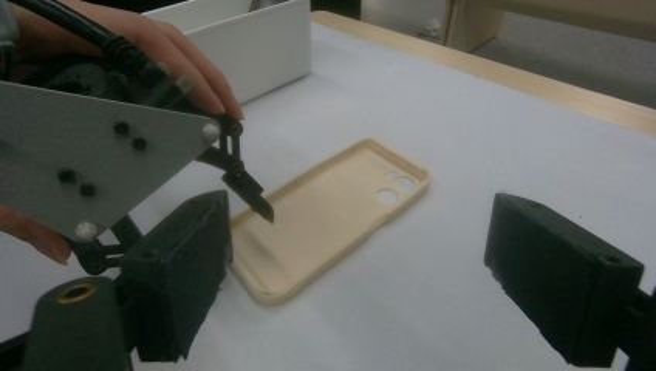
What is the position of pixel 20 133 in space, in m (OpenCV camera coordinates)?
(-0.089, -0.015, 0.097)

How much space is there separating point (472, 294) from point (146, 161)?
201 mm

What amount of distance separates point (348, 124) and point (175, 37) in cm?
21.8

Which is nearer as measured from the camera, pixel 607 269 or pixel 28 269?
pixel 607 269

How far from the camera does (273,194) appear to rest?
0.282m

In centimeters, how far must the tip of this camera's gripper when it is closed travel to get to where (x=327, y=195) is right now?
17.2

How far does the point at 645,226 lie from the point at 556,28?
246.2cm

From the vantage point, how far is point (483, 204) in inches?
10.53

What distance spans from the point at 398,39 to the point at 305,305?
1.584 ft

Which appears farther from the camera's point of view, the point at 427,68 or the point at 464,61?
the point at 464,61

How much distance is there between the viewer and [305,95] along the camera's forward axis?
0.400 m

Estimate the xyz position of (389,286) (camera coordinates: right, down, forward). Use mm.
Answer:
(41, 67, 223)

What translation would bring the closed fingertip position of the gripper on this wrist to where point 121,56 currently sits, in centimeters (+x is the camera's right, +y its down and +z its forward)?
(-8.3, -5.3, 0.8)

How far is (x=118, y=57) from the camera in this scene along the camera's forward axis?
12.0 centimetres

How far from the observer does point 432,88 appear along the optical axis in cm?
39.6

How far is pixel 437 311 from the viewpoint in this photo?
210mm

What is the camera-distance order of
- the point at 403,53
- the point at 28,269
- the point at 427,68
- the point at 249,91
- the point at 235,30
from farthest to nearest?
the point at 403,53, the point at 427,68, the point at 249,91, the point at 235,30, the point at 28,269

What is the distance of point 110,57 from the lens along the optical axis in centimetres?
12.1

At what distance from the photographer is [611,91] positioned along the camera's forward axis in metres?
1.588

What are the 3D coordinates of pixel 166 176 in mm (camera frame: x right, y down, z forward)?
(-57, -3, 118)

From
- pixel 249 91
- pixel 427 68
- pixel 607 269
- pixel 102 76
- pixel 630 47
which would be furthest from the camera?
pixel 630 47

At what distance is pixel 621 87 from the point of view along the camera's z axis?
1612mm

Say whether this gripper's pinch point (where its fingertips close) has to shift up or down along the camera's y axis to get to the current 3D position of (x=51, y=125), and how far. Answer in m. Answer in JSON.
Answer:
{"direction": "up", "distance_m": 0.024}

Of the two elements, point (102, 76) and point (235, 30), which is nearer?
point (102, 76)

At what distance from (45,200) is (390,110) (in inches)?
12.56

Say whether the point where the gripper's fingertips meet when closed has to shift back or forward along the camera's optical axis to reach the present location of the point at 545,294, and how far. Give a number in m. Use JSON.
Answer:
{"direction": "back", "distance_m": 0.039}

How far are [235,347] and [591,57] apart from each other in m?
2.364
